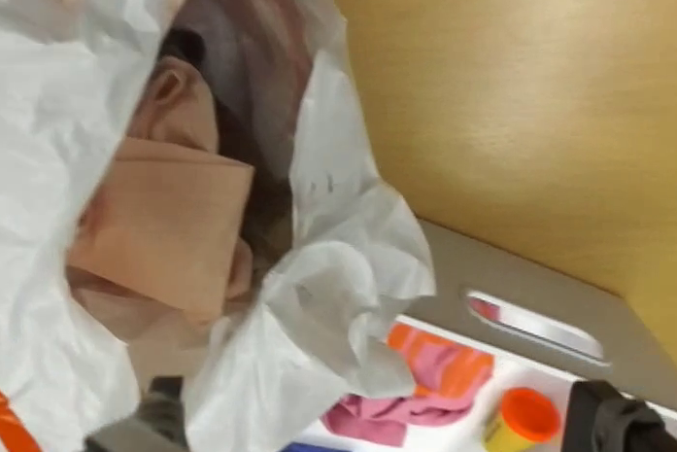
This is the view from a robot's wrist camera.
Query: What is the length of the orange-lidded yellow tub at its widest or tallest, whichever is longer?
1) 0.101 metres 2) 0.068 metres
Result: 2) 0.068 metres
Query: Find the true width of the orange-lidded yellow tub.
1) 0.105 metres 2) 0.022 metres 3) 0.048 metres
Result: 3) 0.048 metres
Query: Which of the two, the folded peach cloth or the orange-lidded yellow tub, is further from the camera?
1) the orange-lidded yellow tub 2) the folded peach cloth
Result: 1) the orange-lidded yellow tub
Query: Find the distance between the orange-lidded yellow tub @ [522, 421] and the folded peach cloth @ [167, 223].
1) 0.198 metres 2) 0.354 metres 3) 0.631 metres
Result: 2) 0.354 metres
